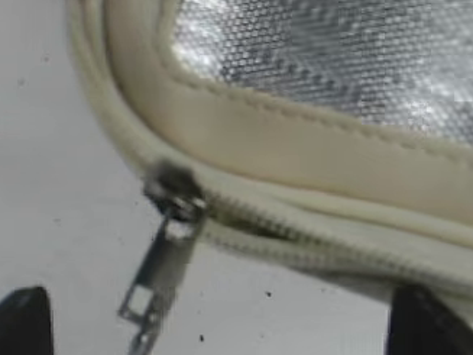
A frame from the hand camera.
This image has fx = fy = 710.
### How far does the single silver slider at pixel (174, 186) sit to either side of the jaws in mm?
left: 6 millimetres

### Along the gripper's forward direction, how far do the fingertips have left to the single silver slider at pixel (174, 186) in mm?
6 millimetres

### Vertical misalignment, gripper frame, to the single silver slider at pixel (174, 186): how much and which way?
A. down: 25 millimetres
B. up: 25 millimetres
B. up: 25 millimetres

